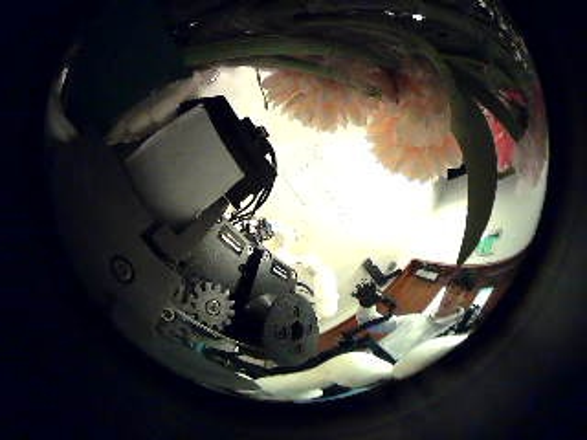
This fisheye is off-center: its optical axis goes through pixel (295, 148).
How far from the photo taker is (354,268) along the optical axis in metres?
1.048

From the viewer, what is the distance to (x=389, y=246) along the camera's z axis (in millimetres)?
1144

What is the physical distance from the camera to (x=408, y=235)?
1.188m

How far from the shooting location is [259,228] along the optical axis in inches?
17.21

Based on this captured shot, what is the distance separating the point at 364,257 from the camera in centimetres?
109.4
